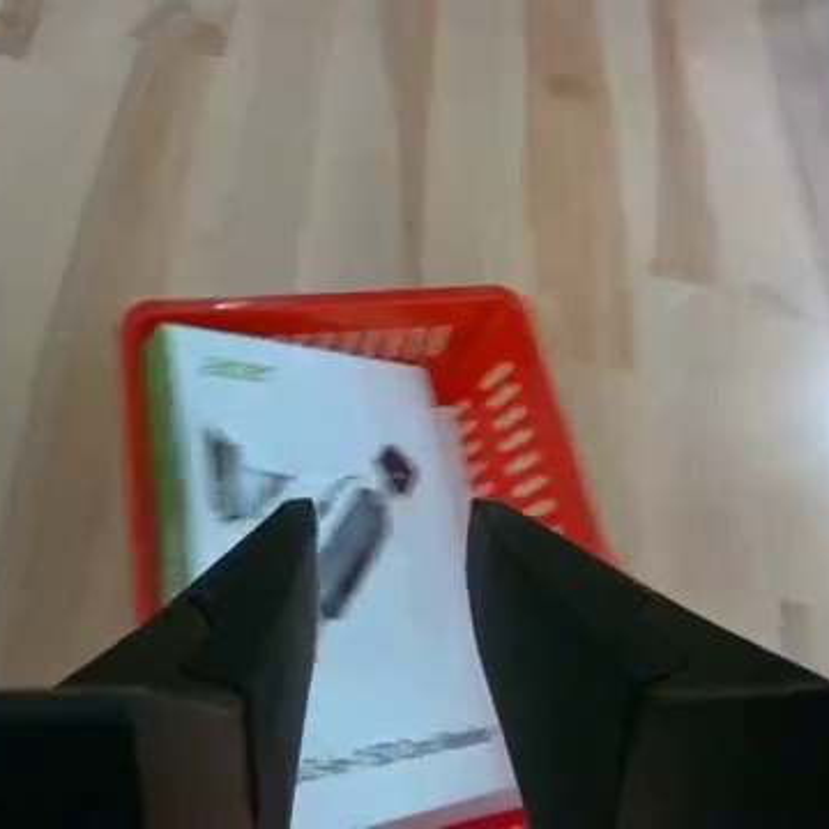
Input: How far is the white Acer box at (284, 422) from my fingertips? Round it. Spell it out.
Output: ten centimetres
